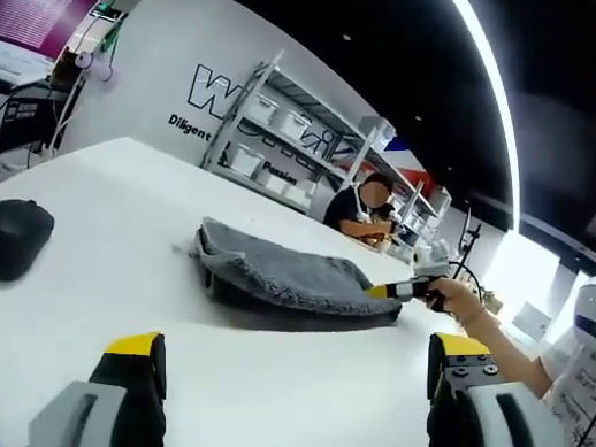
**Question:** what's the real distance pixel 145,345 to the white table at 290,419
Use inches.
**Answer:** 4.3in.

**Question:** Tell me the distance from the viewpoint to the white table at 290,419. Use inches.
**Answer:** 5.0in.

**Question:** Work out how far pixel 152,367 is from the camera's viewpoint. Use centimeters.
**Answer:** 7.6cm.

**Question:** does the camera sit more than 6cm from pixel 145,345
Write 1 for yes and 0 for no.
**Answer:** 1

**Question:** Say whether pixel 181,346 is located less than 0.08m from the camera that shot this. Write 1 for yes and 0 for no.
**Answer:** 0

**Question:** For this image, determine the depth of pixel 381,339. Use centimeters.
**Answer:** 32.2cm.

